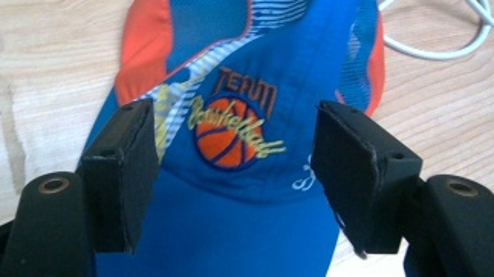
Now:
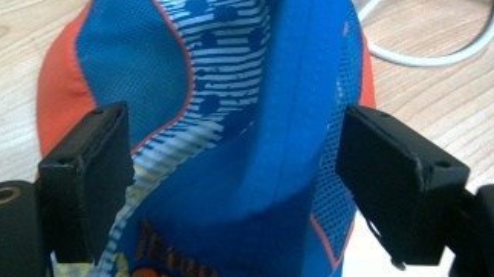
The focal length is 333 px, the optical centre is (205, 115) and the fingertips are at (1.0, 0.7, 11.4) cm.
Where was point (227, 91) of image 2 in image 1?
[276, 25]
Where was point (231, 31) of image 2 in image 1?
out of view
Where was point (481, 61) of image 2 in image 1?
[469, 63]
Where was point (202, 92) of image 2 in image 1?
[257, 26]
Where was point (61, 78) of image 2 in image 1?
[152, 6]
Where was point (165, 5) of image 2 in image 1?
out of view
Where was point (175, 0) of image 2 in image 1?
out of view
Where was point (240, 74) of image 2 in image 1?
[288, 14]
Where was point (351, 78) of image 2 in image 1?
[365, 30]
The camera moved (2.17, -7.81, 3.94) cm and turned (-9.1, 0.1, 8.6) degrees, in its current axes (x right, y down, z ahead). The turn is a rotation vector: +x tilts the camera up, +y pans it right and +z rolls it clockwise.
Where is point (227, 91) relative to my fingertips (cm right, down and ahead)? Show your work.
In image 1: (276, 25)
Lens distortion: small
Corrected for the turn = (276, 25) rotated by (9.1, -0.1, -8.6) degrees = (260, -45)
Disparity in y = -45 − 91 = -136 px
Pixels from centre = -45 − 115 = -160 px
Depth = (focal length × move down − pixels from centre × move ahead) ÷ disparity = (333 × (-7.81) − (-160) × 3.94) ÷ (-136) = (-2600.73 − (-630.4)) ÷ (-136) = -1970.33 ÷ (-136) = 14.5 cm
Right of the camera = (x − centre x) × depth ÷ focal length = (227 − 205) × 14.5 ÷ 333 = 1.0 cm
Down from the camera = (y − centre y) × depth ÷ focal length = (91 − 115) × 14.5 ÷ 333 = -1.0 cm
From the fingertips = (right, down, depth) − fingertips = (1.0, -1.0, 14.5) − (1.0, 0.7, 11.4) = (0.0, -1.7, 3.1) cm
Would closing now pinch that exact spot? no
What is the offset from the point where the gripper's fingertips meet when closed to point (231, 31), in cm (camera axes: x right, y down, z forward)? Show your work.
In image 1: out of view, so can't triangulate
Depth ≈ 14.3 cm
Right of the camera = (x − centre x) × depth ÷ focal length = (231 − 205) × 14.3 ÷ 333 = 1.1 cm
Down from the camera = (y − centre y) × depth ÷ focal length = (31 − 115) × 14.3 ÷ 333 = -3.6 cm
From the fingertips = (right, down, depth) − fingertips = (1.1, -3.6, 14.3) − (1.0, 0.7, 11.4) = (0.1, -4.3, 2.9) cm
Would closing now pinch that exact spot? no
